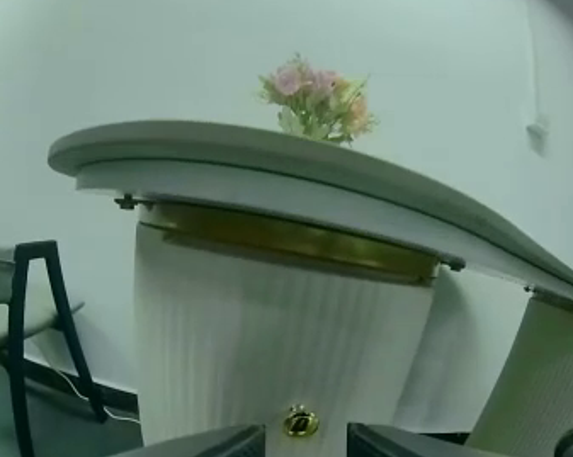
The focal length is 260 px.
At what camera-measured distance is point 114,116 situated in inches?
30.56

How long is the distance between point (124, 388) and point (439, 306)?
1144 mm

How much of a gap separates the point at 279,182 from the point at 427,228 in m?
0.080

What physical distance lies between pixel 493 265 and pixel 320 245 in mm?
134

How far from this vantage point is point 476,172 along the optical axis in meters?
0.747

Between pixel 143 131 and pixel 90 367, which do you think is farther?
pixel 90 367

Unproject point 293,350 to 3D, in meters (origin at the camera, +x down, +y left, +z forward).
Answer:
(0.074, -0.003, 0.144)

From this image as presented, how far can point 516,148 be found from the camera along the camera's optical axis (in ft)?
2.455

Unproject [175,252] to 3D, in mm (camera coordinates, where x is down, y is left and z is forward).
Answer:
(13, 71, 161)

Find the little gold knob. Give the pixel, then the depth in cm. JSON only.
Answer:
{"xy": [301, 423], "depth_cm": 13.7}

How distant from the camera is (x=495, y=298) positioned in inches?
28.10

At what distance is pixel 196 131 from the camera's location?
0.314ft

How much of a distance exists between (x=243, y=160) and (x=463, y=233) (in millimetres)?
126

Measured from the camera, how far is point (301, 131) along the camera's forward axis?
0.523 m

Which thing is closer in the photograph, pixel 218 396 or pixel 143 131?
pixel 143 131

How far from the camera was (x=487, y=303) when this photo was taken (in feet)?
2.342

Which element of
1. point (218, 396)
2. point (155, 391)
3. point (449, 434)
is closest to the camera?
point (218, 396)

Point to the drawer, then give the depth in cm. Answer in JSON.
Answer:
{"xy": [211, 347], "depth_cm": 14.5}

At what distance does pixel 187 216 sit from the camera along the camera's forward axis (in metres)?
0.166
